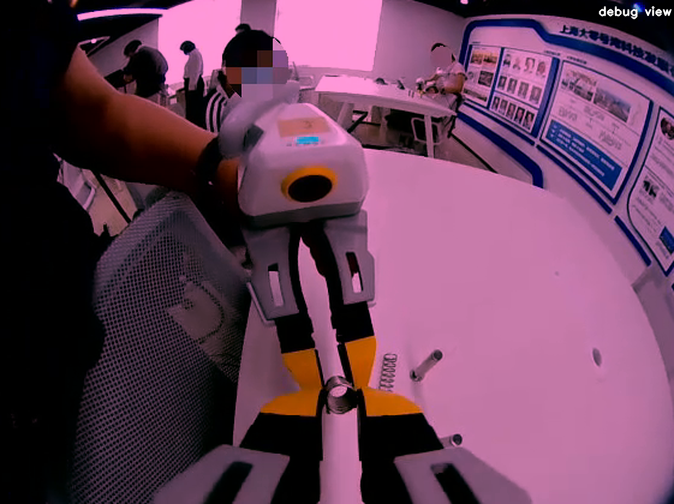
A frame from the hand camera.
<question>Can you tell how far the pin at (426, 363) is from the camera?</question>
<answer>Roughly 0.220 metres.</answer>
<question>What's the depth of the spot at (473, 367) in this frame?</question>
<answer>0.255 metres or so.</answer>
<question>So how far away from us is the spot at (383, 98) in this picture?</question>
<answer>1.754 metres.</answer>
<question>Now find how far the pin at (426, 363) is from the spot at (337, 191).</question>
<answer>0.185 metres or so.</answer>
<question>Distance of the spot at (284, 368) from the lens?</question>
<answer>Roughly 0.245 metres.</answer>
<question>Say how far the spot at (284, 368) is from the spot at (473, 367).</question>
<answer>Just about 0.225 metres.</answer>
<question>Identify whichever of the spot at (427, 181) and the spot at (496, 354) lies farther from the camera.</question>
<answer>The farther one is the spot at (427, 181).</answer>
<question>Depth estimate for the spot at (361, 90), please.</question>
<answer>About 1.926 metres.</answer>
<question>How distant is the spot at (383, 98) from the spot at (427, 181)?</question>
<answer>Around 1.590 metres, point to point.</answer>
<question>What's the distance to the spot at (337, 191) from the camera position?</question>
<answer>Approximately 0.138 metres.</answer>
